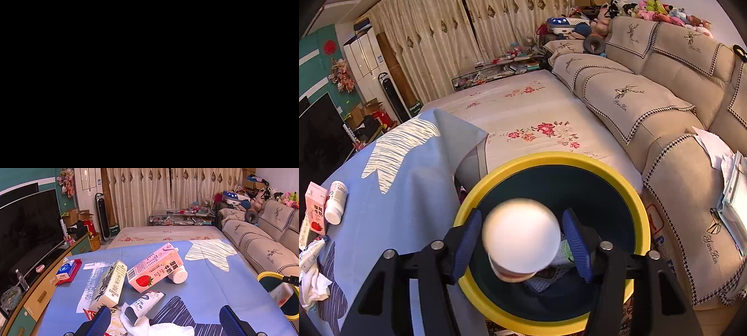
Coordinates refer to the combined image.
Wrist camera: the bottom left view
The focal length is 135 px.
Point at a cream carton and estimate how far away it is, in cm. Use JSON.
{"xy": [109, 286], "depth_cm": 23.6}
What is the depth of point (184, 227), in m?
2.262
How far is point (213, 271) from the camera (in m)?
0.365
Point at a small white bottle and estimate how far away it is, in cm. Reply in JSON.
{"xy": [179, 276], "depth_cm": 31.0}
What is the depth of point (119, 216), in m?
2.614
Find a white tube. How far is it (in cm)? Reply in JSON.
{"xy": [144, 305], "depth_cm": 21.0}
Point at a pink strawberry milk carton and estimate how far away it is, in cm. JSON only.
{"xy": [156, 268], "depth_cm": 28.5}
